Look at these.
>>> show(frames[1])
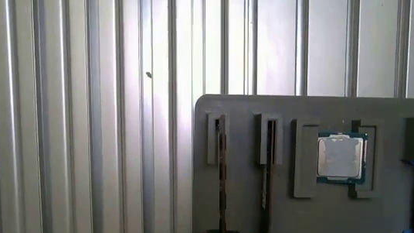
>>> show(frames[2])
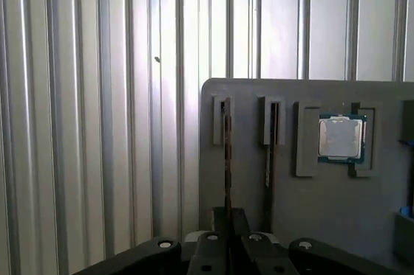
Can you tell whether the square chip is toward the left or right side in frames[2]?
right
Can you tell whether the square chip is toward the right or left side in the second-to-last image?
right
